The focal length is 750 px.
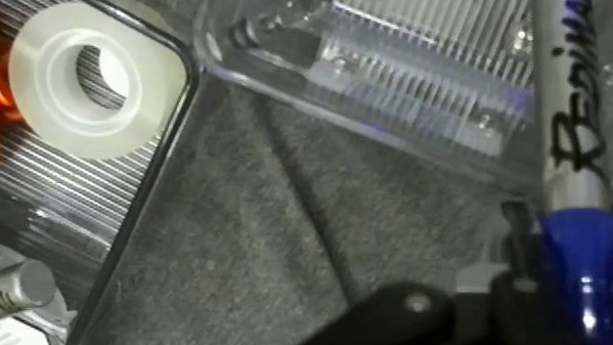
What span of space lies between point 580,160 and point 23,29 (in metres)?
0.201

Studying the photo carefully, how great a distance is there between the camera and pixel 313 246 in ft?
0.943

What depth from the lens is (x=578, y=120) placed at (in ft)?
0.518

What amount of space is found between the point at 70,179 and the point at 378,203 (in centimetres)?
11.3

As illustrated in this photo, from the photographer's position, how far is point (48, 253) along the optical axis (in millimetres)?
307

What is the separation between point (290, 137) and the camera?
0.911ft

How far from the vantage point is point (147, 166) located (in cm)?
28.5

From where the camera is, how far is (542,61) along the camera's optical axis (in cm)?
17.0

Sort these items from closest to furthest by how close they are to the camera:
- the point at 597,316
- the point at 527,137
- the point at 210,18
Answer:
the point at 597,316 < the point at 527,137 < the point at 210,18

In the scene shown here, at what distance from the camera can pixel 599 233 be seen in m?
0.142

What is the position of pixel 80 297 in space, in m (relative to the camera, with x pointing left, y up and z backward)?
(0.084, -0.048, -0.307)

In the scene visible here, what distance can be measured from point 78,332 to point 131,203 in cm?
4.8

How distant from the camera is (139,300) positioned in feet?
1.022

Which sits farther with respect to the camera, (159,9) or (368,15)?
(159,9)

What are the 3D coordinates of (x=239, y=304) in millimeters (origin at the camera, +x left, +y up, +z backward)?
(25, -51, -302)

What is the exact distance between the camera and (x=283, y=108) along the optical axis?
274 millimetres

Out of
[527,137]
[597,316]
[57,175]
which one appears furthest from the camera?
[57,175]

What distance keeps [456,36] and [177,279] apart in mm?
144

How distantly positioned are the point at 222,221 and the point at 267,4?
0.084 metres

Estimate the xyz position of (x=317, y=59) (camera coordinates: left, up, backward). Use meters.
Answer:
(-0.004, 0.039, -0.262)

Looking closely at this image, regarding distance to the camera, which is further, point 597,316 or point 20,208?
point 20,208

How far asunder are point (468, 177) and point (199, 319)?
0.122m
